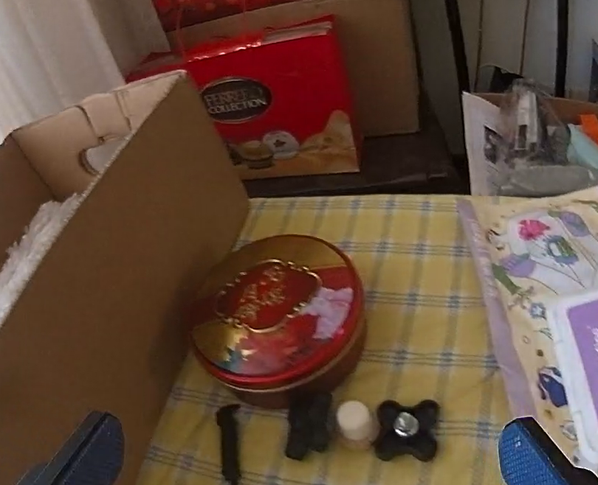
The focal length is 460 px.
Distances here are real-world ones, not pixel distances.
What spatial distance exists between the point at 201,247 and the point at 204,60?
383 millimetres

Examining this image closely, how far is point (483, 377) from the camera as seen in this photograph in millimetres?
252

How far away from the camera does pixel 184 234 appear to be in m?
0.318

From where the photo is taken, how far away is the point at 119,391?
249 millimetres

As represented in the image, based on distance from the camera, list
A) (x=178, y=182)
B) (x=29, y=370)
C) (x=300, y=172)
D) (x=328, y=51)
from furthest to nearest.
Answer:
(x=300, y=172), (x=328, y=51), (x=178, y=182), (x=29, y=370)

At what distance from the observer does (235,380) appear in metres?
0.248

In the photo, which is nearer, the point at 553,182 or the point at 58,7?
the point at 58,7

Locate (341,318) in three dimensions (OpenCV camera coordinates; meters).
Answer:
(0.024, 0.043, 0.255)

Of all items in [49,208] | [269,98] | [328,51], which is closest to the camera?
[49,208]

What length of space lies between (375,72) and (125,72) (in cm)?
39.5

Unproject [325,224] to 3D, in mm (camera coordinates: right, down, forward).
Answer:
(22, -15, 381)

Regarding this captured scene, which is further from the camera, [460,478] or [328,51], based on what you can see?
[328,51]

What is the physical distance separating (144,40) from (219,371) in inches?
24.58

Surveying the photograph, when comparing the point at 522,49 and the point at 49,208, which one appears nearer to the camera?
the point at 49,208

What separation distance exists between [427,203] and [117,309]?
0.837 feet

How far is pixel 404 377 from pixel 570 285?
0.409 feet

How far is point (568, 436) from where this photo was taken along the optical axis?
0.198m

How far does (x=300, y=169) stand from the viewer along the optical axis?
2.391 ft

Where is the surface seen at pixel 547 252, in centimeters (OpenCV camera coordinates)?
(17.2, 0.4, 28.2)

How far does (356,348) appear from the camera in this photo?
270 mm

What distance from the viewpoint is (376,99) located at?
0.719 metres

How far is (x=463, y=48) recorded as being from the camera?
30.90 inches

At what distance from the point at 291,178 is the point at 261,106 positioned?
0.140 metres
